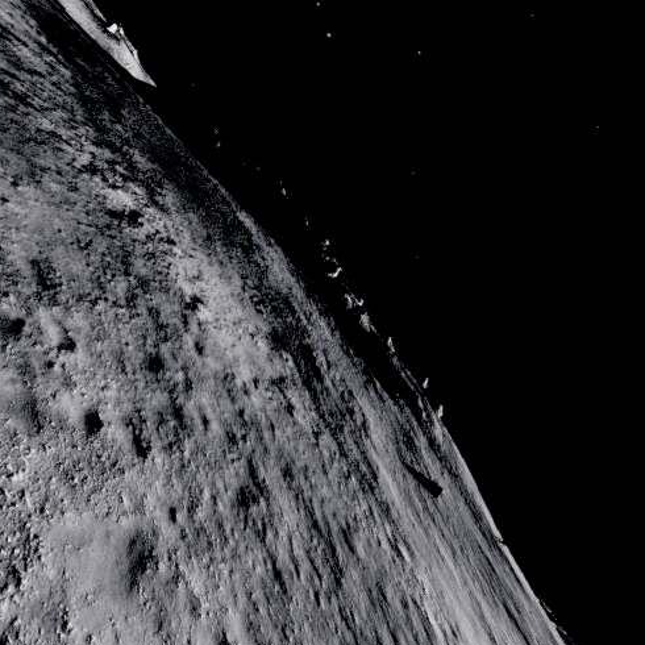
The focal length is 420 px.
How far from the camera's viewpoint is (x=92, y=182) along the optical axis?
1696cm

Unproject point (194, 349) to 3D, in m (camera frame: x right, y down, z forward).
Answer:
(-4.27, 0.93, 14.37)

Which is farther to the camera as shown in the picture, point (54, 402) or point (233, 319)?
point (233, 319)

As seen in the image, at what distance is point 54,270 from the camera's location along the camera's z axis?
9810mm

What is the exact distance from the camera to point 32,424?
599cm

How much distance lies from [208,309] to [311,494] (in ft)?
30.6

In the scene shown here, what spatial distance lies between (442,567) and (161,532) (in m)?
24.9

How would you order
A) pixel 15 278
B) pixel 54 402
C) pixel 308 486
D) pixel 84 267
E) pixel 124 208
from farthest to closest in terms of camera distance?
pixel 124 208 → pixel 308 486 → pixel 84 267 → pixel 15 278 → pixel 54 402

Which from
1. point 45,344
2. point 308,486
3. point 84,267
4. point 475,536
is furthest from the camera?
point 475,536

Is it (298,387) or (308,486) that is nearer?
(308,486)

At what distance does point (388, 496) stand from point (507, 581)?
1305 inches

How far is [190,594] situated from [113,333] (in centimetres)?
612

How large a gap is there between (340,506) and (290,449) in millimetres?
3084

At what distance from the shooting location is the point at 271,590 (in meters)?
8.24

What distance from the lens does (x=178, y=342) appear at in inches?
530

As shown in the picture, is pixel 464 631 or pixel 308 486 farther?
pixel 464 631

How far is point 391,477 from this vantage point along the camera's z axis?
3073 centimetres

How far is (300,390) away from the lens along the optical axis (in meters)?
24.4

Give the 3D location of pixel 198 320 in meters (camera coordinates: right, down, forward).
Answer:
(-4.84, -0.04, 16.83)

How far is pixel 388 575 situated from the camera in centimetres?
1543

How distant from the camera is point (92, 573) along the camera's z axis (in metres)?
5.11

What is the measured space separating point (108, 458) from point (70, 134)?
57.4ft

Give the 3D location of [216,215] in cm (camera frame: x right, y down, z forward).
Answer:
(-913, -925, 3754)
